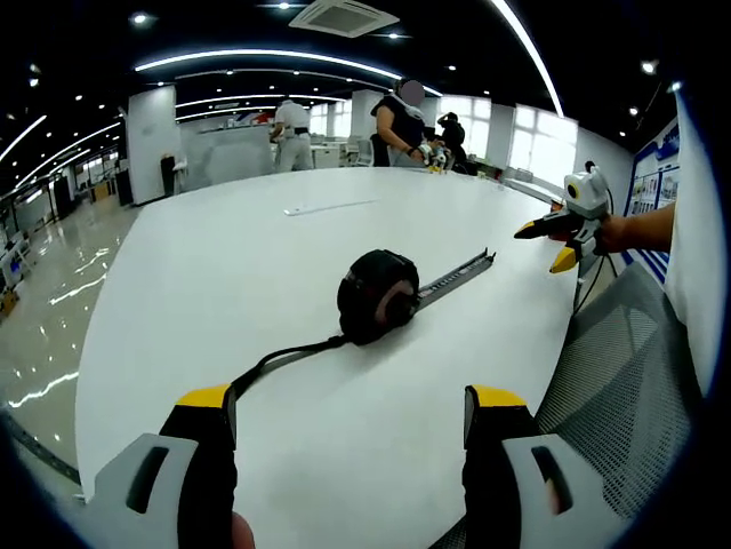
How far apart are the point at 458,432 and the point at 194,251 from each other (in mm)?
496

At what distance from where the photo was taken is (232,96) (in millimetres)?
4055

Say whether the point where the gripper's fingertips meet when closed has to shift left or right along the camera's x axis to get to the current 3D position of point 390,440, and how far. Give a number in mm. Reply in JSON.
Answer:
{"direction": "right", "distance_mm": 20}

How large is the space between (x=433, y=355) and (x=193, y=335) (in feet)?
0.89

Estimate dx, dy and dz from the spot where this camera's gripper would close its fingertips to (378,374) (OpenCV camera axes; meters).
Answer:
(0.014, 0.032, 0.099)

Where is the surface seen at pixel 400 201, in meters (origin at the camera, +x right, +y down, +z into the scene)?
(0.125, -0.238, 0.720)

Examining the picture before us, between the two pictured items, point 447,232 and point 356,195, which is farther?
point 356,195

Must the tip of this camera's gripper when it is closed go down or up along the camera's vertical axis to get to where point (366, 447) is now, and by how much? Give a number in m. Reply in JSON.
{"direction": "down", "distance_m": 0.074}

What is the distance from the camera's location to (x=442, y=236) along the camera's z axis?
1.694ft

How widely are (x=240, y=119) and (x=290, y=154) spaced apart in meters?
4.61

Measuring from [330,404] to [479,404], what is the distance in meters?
0.14

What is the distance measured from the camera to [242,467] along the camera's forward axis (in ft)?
0.42

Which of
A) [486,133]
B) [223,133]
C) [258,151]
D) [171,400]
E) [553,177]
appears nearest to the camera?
[171,400]

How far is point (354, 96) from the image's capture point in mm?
5145

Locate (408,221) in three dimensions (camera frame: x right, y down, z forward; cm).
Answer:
(11.8, -14.0, 57.5)

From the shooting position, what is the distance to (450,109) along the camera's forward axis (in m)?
4.89

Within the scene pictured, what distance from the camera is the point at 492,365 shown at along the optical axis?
0.740ft

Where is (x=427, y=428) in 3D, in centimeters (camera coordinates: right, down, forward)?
(5.7, 12.7, 17.0)

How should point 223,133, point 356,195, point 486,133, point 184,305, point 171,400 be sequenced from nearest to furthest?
1. point 171,400
2. point 184,305
3. point 356,195
4. point 223,133
5. point 486,133

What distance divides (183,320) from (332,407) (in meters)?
0.22

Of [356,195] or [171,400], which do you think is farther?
[356,195]

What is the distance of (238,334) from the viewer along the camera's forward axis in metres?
0.24

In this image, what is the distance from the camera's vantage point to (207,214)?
55.9cm

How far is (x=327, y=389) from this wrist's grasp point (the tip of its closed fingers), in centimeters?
9.7

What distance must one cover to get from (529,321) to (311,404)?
309mm

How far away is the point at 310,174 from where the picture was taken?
1049mm

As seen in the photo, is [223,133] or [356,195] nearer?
[356,195]
